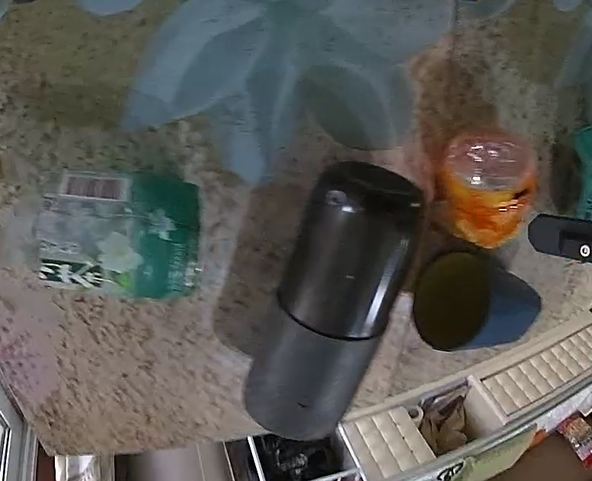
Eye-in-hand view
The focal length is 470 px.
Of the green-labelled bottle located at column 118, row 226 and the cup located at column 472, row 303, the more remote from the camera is the cup.
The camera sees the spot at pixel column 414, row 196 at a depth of 10.0 inches.
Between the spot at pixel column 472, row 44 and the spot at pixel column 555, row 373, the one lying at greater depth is the spot at pixel column 555, row 373.
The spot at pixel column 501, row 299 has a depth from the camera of 12.5 inches.
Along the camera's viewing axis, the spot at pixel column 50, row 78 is 8.0 inches out.
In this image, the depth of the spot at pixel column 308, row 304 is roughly 10.4 inches.
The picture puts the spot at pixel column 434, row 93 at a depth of 11.1 inches.
